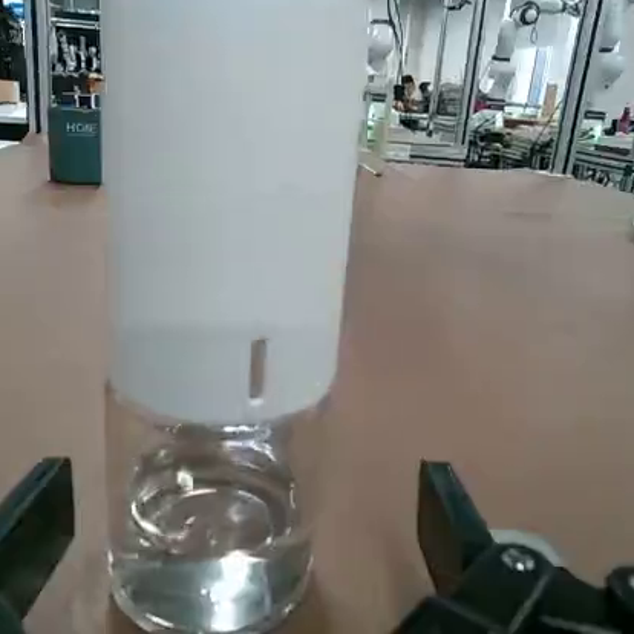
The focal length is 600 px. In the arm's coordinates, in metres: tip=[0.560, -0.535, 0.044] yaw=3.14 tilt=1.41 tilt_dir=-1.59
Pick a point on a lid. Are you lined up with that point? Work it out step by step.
Lid: at (235, 158)
Where the gripper would land if it went straight down: (242, 616)
Offset right in the picture ≈ -0.006 m
Offset up in the picture ≈ -0.013 m (as if seen from straight overhead; perspective puts the point's pixel above the landing spot)
Picture right, in the arm's axes = (cos(yaw), sin(yaw)) = (cos(3.14), sin(3.14)) = (-1.000, 0.002)
Picture up, in the arm's axes = (-sin(yaw), cos(yaw)) = (-0.002, -1.000)
Move = offset right · picture right + offset up · picture up = -0.006 · (-1.000, 0.002) + (-0.013) · (-0.002, -1.000) = (0.006, 0.013) m
Target = tip + move = (0.560, -0.535) + (0.006, 0.013) = (0.566, -0.522) m
Length of the move = √(0.006² + 0.013²) = 0.014 m
Lined up (within 0.02 m)? 0.014 < 0.02, so yes
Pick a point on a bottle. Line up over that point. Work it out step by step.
Bottle: at (212, 527)
Where the gripper would land if it went straight down: (242, 616)
Offset right in the picture ≈ -0.009 m
Offset up in the picture ≈ -0.010 m (as if seen from straight overhead; perspective puts the point's pixel above the landing spot)
Picture right, in the arm's axes = (cos(yaw), sin(yaw)) = (cos(3.14), sin(3.14)) = (-1.000, 0.002)
Picture up, in the arm's axes = (-sin(yaw), cos(yaw)) = (-0.002, -1.000)
Move = offset right · picture right + offset up · picture up = -0.009 · (-1.000, 0.002) + (-0.010) · (-0.002, -1.000) = (0.009, 0.010) m
Target = tip + move = (0.560, -0.535) + (0.009, 0.010) = (0.569, -0.525) m
Length of the move = √(0.009² + 0.010²) = 0.013 m
Lined up to begin with (within 0.02 m)? 0.013 < 0.02, so yes
